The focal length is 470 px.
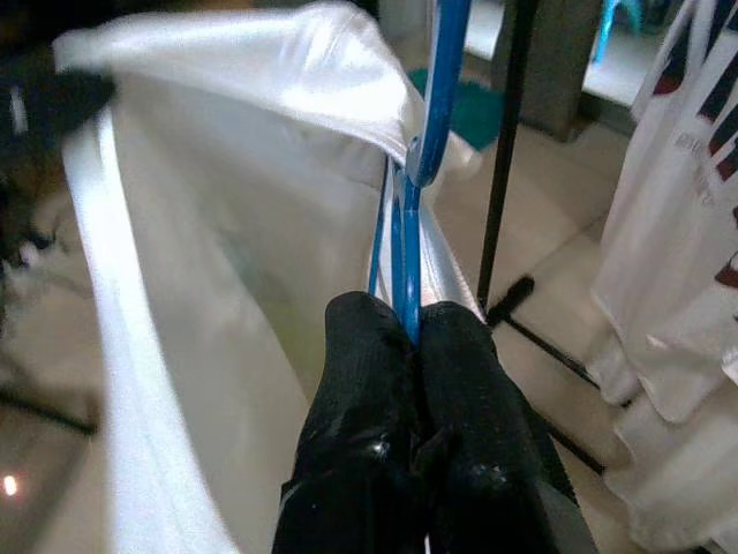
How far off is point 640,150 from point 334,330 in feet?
2.050

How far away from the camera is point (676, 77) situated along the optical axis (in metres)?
0.492

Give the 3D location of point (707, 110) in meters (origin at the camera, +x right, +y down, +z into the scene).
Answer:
(0.329, -0.155, 0.441)

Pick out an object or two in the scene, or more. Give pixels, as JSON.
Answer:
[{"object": "blue hanger", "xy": [432, 105]}]

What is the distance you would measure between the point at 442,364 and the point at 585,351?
101.2cm

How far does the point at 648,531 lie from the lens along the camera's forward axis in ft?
2.330

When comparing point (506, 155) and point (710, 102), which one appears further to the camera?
point (506, 155)

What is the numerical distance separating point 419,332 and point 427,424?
1.8 centimetres

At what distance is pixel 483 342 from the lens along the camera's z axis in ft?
0.254

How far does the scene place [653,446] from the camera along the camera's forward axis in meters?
0.683

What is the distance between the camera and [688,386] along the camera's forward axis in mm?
543

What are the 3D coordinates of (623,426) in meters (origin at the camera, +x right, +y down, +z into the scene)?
(0.433, 0.264, 0.772)

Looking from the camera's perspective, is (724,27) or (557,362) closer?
(724,27)

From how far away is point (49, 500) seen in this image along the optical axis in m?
0.888

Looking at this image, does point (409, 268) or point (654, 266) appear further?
point (654, 266)

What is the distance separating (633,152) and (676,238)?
14.2 cm

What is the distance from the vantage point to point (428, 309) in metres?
0.087

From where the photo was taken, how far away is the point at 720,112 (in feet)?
1.387
